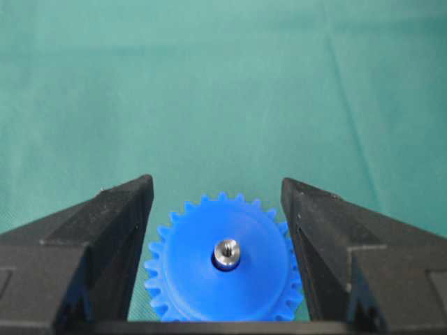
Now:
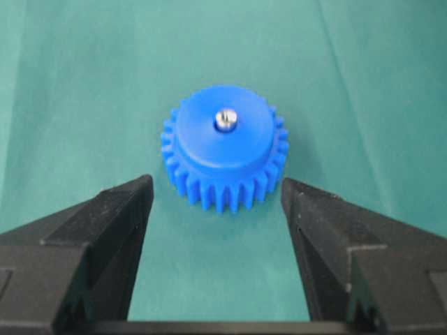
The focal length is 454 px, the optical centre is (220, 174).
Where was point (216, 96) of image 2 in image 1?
[215, 218]
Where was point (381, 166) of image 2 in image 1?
hidden
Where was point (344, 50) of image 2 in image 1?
[368, 134]
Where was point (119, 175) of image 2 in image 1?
hidden
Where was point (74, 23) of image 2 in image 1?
[45, 98]
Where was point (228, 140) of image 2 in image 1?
[230, 283]
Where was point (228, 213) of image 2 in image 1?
out of view
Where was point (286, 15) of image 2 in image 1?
[296, 87]
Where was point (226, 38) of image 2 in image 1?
[226, 117]
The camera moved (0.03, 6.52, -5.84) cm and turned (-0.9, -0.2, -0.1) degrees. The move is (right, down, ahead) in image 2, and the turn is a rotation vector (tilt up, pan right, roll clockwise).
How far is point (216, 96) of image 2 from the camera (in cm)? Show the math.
Match in image 1: (215, 218)
Lens distortion: small
Without the rotation = (215, 218) rotated by (0.9, 0.2, 0.1) degrees = (217, 211)
Shift in y = 211 − 96 = 115 px
Pixels from centre = 211 − 174 = 37 px
Depth = (focal length × move down − pixels from centre × move ahead) ÷ shift = (454 × 6.52 − 37 × (-5.84)) ÷ 115 = (2960.08 − (-216.08)) ÷ 115 = 3176.16 ÷ 115 = 27.6 cm
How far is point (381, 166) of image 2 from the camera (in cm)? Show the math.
Match in image 1: hidden, so can't triangulate
Depth by eye ≈ 30.4 cm
